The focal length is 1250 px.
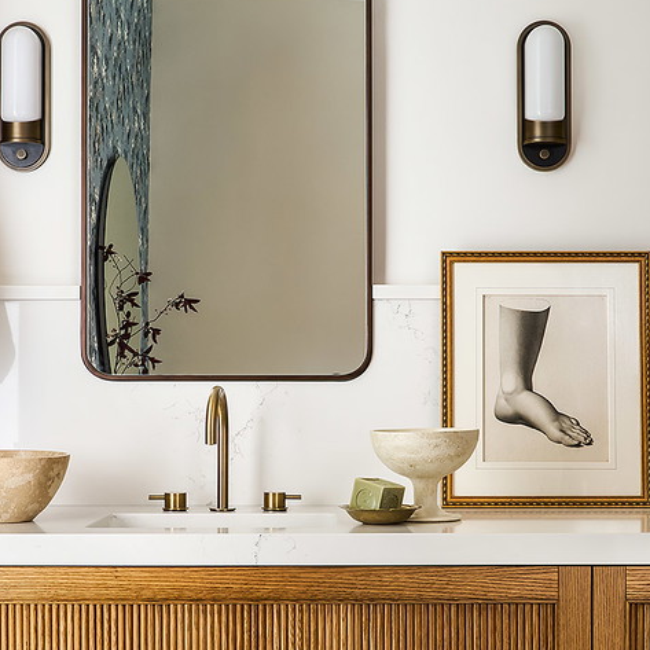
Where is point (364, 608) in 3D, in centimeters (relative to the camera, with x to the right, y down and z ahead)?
(7, 48, 209)

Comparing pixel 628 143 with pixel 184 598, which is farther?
pixel 628 143

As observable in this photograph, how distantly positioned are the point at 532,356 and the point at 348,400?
0.40 m

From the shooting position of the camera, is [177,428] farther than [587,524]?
Yes

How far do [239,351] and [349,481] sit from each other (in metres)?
0.36

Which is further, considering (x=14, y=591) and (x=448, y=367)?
(x=448, y=367)

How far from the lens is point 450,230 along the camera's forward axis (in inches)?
105

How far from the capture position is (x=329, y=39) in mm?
2683

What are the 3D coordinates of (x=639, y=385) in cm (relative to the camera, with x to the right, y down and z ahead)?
(66, 13, 259)

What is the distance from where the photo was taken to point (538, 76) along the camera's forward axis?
8.63 feet

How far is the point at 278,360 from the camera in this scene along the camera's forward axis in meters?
2.65

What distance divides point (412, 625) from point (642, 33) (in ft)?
4.54

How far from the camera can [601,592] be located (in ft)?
6.82

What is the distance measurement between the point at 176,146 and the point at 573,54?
869 mm

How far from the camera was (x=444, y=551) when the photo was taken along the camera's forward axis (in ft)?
6.83

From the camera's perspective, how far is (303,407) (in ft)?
8.72

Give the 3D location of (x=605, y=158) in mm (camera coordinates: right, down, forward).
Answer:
(601, -355, 2672)

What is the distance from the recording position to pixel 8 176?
107 inches

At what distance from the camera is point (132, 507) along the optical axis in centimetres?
263

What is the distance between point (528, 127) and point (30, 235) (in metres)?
1.09

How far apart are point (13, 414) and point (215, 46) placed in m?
0.89
